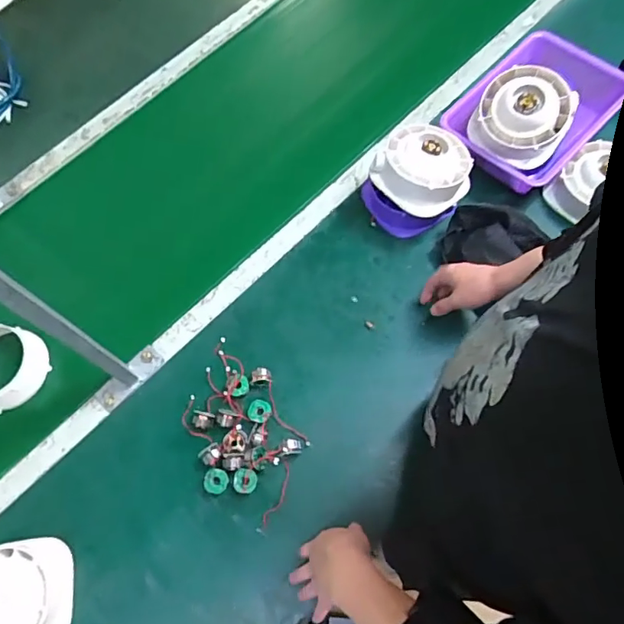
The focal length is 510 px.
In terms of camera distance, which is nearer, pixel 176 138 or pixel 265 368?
pixel 265 368

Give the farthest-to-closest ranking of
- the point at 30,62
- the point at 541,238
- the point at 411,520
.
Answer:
the point at 30,62 → the point at 541,238 → the point at 411,520

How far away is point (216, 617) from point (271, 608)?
2.80 inches

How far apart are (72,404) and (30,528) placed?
192mm

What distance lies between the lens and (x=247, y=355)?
0.753m

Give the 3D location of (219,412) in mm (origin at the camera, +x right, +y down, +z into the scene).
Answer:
(-132, 143, 731)

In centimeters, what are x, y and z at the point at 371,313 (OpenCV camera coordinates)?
(9.1, 0.2, 79.0)

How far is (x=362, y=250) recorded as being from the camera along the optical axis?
833mm

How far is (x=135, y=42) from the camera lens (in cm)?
106.1

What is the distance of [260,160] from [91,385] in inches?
21.30

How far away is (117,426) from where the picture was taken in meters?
0.742

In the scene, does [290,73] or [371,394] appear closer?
[371,394]

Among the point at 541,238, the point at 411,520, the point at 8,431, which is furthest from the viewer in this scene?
the point at 8,431

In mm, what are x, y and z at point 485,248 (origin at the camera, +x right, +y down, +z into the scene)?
(252, -93, 745)

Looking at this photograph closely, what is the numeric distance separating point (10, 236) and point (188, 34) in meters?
0.551

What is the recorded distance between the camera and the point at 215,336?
77.4 centimetres

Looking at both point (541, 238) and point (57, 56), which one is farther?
point (57, 56)

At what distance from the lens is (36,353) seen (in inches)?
30.89

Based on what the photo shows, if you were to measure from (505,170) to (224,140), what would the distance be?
53.4 cm

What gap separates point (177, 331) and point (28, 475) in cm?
29.0

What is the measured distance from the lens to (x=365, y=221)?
841 mm

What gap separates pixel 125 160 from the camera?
38.73 inches

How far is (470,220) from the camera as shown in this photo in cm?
76.1
